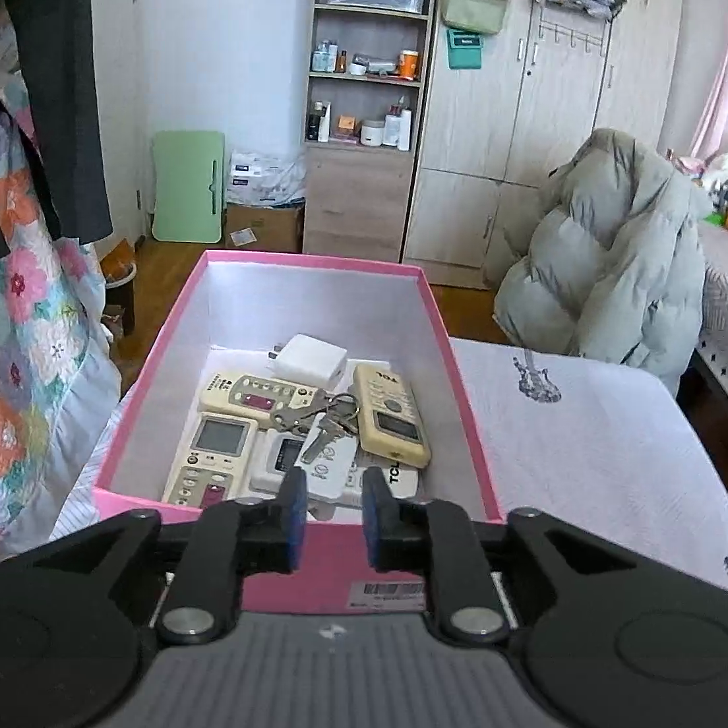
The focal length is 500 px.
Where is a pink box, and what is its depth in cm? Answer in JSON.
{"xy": [244, 303], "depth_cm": 47.5}
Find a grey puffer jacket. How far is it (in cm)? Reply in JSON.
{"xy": [595, 261], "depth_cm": 99.6}
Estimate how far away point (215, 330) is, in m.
0.492
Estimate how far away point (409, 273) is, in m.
0.454
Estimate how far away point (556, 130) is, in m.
1.798
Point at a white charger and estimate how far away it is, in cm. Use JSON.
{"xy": [314, 363], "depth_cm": 45.5}
